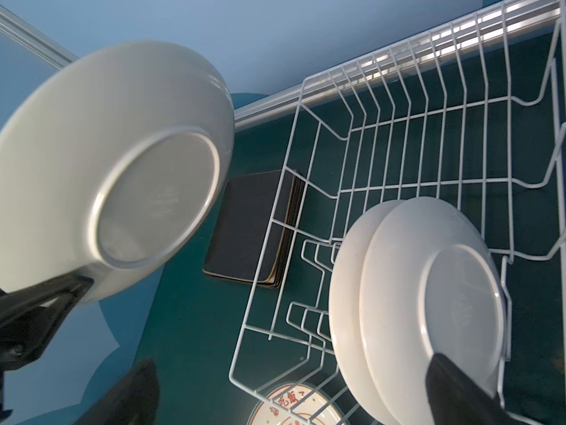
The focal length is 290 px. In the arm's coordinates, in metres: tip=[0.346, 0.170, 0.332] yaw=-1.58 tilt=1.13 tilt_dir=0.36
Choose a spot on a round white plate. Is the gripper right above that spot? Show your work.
Round white plate: pixel (99, 157)
Spot straight below the gripper: (467, 394)
Offset right in the image ≈ -0.094 m
Offset up in the image ≈ 0.100 m
Image right, in the arm's axes = (cos(yaw), sin(yaw)) = (cos(-1.58), sin(-1.58)) = (-0.009, -1.000)
Image up, in the arm's axes = (-sin(yaw), cos(yaw)) = (1.000, -0.009)
Move = offset right × image right + offset up × image up = -0.094 × (-0.009, -1.000) + 0.100 × (1.000, -0.009) = (0.101, 0.093) m
New position = tip + move = (0.346, 0.170) + (0.101, 0.093) = (0.447, 0.263) m
Distance to move = √(0.101² + 0.093²) = 0.137 m
Lined up (within 0.02 m)? 0.137 ≥ 0.02, so no
